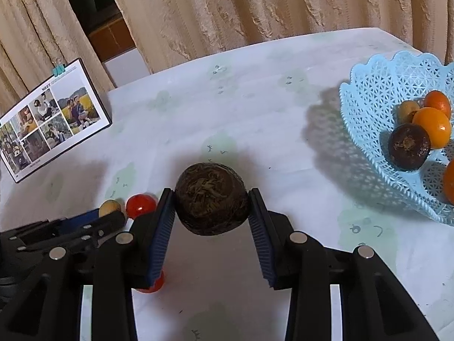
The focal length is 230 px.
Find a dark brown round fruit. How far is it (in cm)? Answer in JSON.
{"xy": [210, 193], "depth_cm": 10.8}
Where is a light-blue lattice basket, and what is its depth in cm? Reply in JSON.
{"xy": [380, 84], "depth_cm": 19.2}
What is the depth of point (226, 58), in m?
0.419
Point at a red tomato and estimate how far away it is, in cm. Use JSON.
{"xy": [140, 203], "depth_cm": 20.1}
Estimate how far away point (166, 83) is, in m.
0.437
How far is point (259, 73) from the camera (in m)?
0.357
